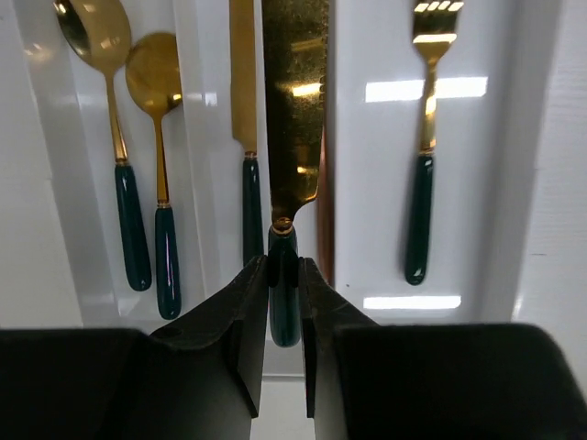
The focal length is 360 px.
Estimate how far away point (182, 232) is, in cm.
23.8
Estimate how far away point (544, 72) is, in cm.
20.4
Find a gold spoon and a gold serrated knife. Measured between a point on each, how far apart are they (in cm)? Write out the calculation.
Gold spoon: pixel (153, 82), depth ≈ 20.6 cm
Gold serrated knife: pixel (243, 82), depth ≈ 20.8 cm
Difference across the image ≈ 5.2 cm
Depth difference = 20.8 − 20.6 = 0.2 cm
Total distance = √(difference across the image² + depth difference²) = √(5.2² + 0.2²) = 5.2 cm
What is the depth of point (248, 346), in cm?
8.6
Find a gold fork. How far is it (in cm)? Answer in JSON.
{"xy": [435, 17], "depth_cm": 19.2}
